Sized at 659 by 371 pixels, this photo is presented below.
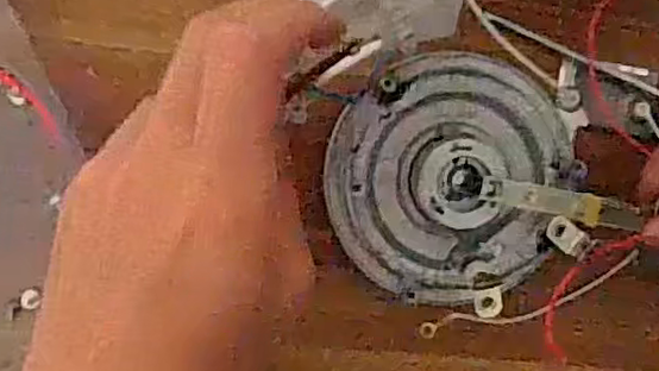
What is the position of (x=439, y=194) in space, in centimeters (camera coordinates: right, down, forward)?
(4.8, 0.4, 31.7)

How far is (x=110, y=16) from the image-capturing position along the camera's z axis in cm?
34.6

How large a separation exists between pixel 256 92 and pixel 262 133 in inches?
0.51

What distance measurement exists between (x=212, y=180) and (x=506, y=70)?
164 millimetres

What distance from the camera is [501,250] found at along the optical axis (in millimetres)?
327

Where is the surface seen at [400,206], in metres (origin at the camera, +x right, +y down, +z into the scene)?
(0.033, 0.009, 0.334)

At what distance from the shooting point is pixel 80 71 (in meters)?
0.34

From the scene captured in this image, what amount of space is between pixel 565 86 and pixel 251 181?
0.18 metres

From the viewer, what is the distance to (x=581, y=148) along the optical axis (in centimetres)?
33.5

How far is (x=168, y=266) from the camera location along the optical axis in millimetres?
217

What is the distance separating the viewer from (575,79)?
1.094ft

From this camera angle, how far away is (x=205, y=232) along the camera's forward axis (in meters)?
0.21

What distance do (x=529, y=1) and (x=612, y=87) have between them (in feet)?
0.18

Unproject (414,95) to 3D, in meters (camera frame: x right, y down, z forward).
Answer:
(0.037, -0.039, 0.320)

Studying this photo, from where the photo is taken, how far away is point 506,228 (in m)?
0.33

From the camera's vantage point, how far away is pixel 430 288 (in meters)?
0.33

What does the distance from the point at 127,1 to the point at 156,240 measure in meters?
0.17
